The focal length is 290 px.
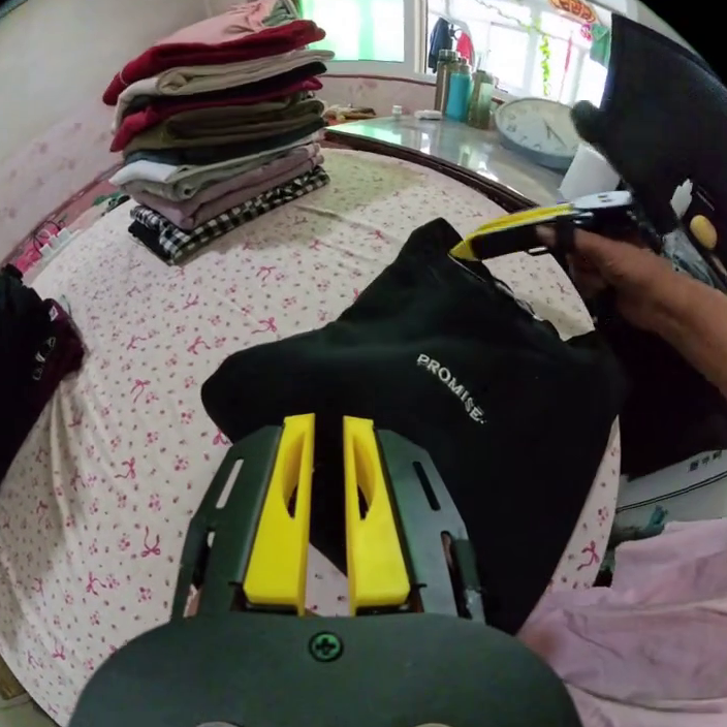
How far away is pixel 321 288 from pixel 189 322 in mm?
244

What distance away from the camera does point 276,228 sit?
2.029 feet

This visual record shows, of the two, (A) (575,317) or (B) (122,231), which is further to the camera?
(B) (122,231)

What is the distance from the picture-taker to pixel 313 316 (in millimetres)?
465

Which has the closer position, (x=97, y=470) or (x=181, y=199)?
(x=97, y=470)

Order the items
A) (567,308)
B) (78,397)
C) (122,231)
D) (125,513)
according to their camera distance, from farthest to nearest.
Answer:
(122,231), (567,308), (78,397), (125,513)

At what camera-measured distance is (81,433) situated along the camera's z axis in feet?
1.103

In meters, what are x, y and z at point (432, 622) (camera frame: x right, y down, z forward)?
(0.016, 0.050, 0.042)

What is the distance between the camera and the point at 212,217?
0.573 m

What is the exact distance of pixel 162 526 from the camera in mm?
275

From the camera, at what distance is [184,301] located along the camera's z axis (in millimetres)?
495

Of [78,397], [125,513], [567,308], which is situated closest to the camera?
[125,513]

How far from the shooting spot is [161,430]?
351mm

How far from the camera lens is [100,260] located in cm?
62.6

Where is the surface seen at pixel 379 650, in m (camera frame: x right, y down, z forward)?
(0.005, 0.052, 0.036)

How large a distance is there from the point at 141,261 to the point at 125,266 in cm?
5.7

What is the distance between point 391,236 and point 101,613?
83.6cm

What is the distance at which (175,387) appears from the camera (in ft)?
1.279

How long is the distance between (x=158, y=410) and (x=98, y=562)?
0.832 ft

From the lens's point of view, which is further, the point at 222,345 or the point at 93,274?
the point at 93,274

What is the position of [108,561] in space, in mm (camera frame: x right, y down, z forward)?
(-352, 256, 233)

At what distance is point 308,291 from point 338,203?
1.071 feet

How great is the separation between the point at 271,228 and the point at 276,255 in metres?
0.114
